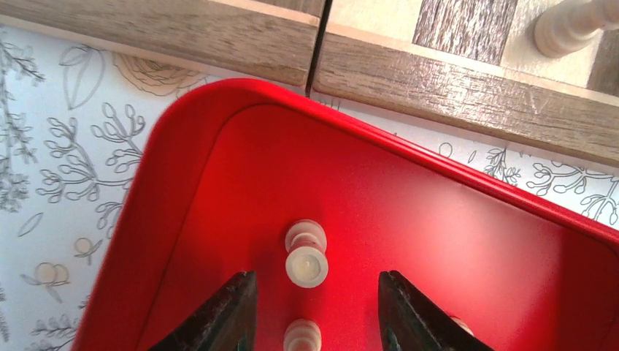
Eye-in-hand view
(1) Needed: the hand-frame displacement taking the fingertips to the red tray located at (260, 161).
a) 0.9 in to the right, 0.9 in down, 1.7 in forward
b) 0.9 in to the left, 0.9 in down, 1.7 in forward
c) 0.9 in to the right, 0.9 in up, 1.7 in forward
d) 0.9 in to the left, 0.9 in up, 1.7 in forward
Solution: d
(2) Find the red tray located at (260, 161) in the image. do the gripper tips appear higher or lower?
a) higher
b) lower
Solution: b
